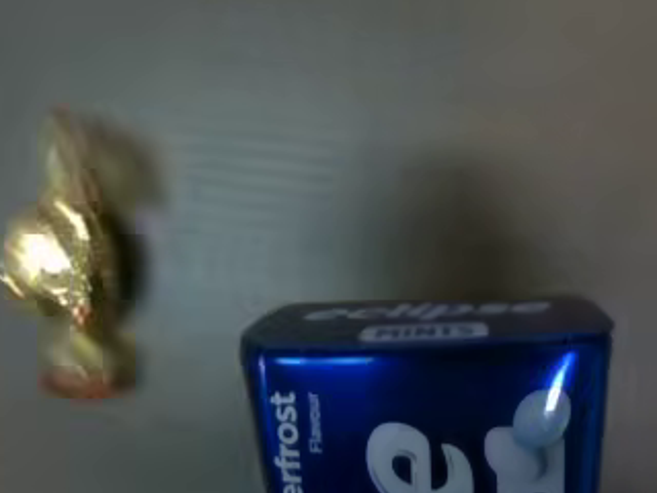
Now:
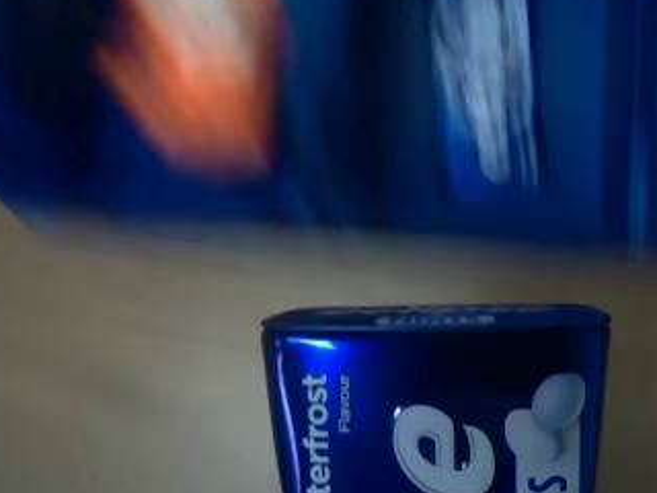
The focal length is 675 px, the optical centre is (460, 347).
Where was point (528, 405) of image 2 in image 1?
moved
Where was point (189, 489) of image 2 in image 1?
[289, 72]
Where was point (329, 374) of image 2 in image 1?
moved
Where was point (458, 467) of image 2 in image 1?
moved
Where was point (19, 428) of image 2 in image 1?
out of view
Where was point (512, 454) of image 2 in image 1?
moved
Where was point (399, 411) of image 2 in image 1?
moved
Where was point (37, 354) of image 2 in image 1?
out of view
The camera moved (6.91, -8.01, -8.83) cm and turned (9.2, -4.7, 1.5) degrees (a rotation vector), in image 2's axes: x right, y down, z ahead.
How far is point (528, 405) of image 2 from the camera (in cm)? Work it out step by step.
Same point in image 1: it moved, so can't triangulate
Estimated depth ≈ 6.8 cm
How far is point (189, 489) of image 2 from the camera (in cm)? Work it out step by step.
Same point in image 1: (289, 72)
Lens distortion: small
With the camera's turn undone = (289, 72) rotated by (-9.2, 4.7, -1.5) degrees = (348, 199)
Disparity in y = 199 − 489 = -290 px
Pixels from centre = 199 − 347 = -148 px
Depth = (focal length × move down − pixels from centre × move ahead) / disparity = (675 × (-8.01) − (-148) × (-8.83)) / (-290) = (-5406.75 − 1306.84) / (-290) = -6713.59 / (-290) = 23.2 cm
